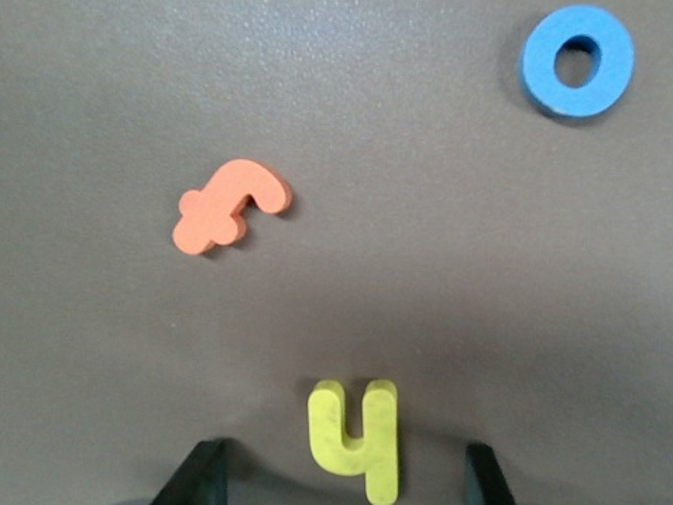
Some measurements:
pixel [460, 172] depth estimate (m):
0.137
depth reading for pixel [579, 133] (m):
0.132
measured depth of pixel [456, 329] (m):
0.142
